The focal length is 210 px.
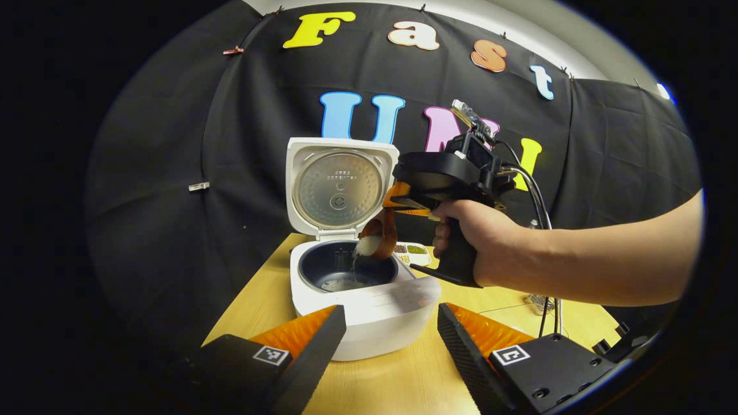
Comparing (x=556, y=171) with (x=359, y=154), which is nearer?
(x=359, y=154)

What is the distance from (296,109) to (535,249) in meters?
0.822

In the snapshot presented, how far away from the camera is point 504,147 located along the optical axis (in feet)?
2.373

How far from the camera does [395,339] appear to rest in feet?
0.883

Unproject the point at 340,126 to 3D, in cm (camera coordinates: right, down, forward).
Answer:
(-10.8, -33.2, 70.2)

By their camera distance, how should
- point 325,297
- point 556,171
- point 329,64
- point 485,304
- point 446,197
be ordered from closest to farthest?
1. point 446,197
2. point 325,297
3. point 485,304
4. point 329,64
5. point 556,171

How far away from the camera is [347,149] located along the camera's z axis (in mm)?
394

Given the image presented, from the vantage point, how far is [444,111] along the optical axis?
2.252 feet

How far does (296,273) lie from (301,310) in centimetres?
14.1

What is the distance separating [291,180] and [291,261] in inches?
7.09

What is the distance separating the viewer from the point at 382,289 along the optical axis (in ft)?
0.916

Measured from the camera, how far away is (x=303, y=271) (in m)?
0.365

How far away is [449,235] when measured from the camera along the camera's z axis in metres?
0.211

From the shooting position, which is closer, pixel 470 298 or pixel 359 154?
pixel 359 154

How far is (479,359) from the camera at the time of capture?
60mm

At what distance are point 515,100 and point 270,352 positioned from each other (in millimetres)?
1124

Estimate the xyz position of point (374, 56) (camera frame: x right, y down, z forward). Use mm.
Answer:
(2, -668, 607)

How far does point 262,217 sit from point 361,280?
0.549m

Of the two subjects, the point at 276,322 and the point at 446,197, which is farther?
the point at 276,322

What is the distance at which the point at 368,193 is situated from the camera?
1.526 ft

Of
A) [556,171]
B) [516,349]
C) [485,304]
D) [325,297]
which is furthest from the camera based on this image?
[556,171]

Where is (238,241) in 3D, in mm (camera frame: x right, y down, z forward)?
(-601, 167, 805)

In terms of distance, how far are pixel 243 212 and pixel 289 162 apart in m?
0.580
